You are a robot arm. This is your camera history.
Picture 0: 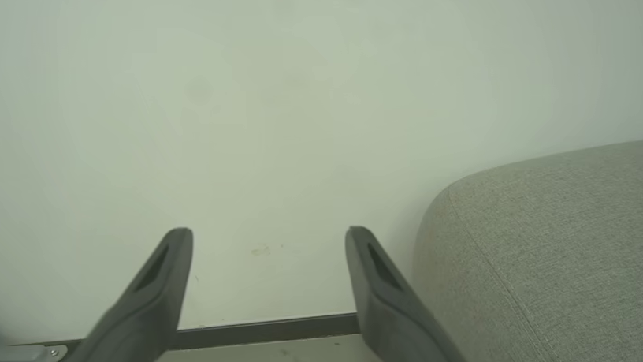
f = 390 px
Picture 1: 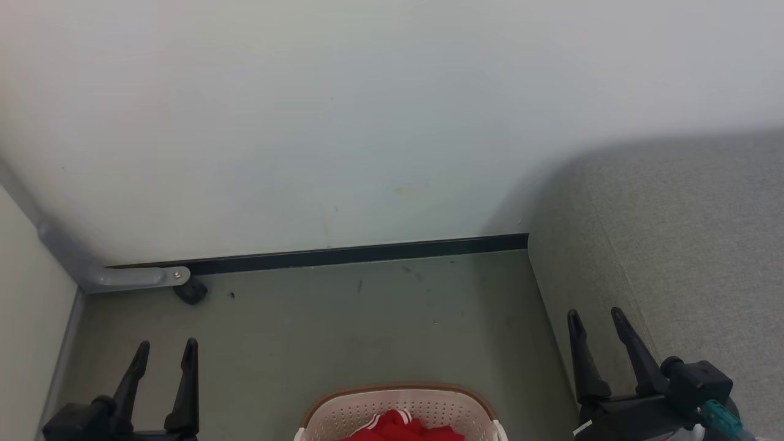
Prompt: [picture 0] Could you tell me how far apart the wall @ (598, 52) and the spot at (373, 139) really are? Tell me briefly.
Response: Approximately 287 mm.

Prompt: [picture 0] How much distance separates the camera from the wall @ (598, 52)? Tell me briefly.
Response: 514 mm.

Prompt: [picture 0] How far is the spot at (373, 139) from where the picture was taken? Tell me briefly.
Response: 563 mm or so.

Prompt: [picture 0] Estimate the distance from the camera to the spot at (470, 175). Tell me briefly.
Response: 527 mm, roughly.

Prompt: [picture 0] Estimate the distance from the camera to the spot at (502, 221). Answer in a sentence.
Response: I'd estimate 392 mm.

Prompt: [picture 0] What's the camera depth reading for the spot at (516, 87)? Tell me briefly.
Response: Roughly 531 mm.

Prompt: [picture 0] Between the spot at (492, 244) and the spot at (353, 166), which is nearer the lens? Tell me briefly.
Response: Should be the spot at (492, 244).

